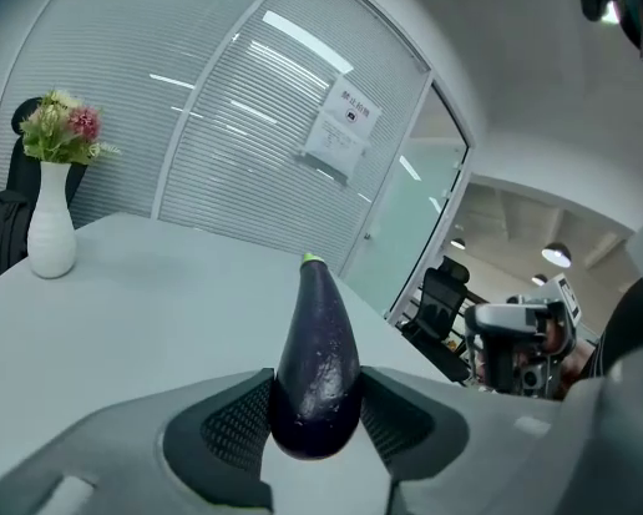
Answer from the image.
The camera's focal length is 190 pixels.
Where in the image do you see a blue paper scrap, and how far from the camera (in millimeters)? not in the image
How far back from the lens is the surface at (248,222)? 900 mm
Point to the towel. not found
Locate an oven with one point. oven not visible
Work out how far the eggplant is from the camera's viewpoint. 83 mm
